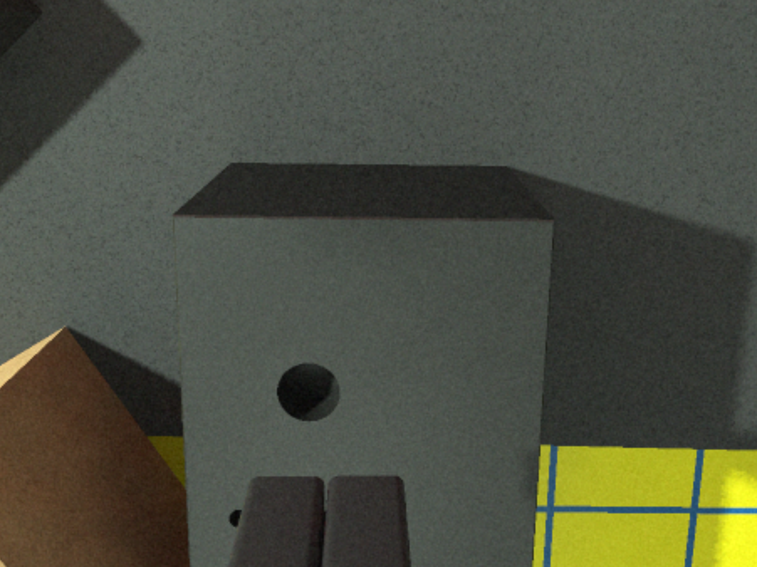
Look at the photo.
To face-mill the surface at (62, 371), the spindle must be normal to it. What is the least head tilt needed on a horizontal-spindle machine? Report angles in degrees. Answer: approximately 0 degrees
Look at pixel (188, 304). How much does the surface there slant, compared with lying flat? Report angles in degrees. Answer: approximately 0 degrees
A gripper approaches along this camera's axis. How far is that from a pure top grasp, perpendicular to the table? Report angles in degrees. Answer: approximately 17 degrees
